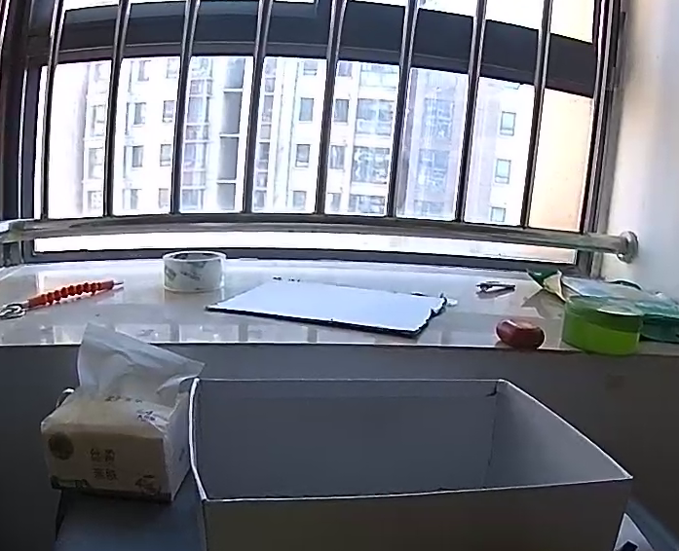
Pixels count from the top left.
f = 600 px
Input: Tell me how far into the scene pixel (x=662, y=528) sits, measured from the camera.
a. 49 centimetres
b. 31 centimetres
Output: a.
Input: Report the depth value at pixel (x=319, y=317).
a. 72 centimetres
b. 38 centimetres
Output: a.
Input: Along the viewing direction, how far away is pixel (x=384, y=544)?
a. 18 centimetres
b. 34 centimetres
Output: b.
Input: Tell me how far into the scene pixel (x=84, y=538) sits, measured from the camera.
a. 45 centimetres
b. 25 centimetres
Output: a.
